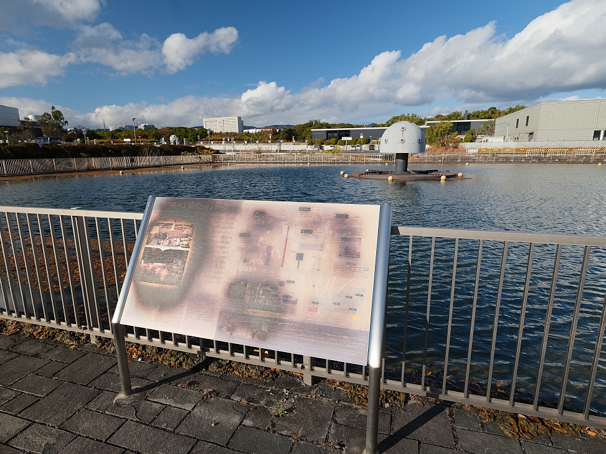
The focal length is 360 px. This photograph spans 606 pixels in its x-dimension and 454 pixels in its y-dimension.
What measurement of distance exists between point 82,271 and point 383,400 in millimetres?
3237

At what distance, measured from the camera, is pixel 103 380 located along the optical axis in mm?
3334

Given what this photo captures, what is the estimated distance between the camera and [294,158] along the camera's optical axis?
64.8m

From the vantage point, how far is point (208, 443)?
261 centimetres

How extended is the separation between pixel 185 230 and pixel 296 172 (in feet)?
141

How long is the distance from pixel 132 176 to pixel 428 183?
102 ft

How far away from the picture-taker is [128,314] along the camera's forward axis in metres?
2.85

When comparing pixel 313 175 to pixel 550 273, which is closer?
pixel 550 273

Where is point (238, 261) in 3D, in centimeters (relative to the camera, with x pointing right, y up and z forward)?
(-48, -26, 268)

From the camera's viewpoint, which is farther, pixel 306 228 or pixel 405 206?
pixel 405 206

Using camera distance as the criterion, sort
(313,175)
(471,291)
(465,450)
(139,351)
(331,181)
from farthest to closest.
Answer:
(313,175) > (331,181) > (471,291) > (139,351) > (465,450)

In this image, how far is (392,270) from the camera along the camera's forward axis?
918 cm

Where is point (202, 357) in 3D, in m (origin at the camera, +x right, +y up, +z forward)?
(-1.03, -1.34, 3.68)

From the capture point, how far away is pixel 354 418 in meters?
2.84

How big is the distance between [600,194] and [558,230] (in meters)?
12.4

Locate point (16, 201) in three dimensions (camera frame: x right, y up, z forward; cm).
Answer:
(-1707, 150, 2133)

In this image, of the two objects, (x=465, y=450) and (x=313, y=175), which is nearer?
(x=465, y=450)

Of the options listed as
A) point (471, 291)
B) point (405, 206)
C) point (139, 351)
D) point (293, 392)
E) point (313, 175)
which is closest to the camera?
point (293, 392)

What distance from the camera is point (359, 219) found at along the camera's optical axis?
2496 millimetres

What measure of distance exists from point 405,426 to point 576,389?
3.55 metres

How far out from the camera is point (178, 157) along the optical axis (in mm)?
59226

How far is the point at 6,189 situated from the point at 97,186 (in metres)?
6.01

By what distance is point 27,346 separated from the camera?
3.95m
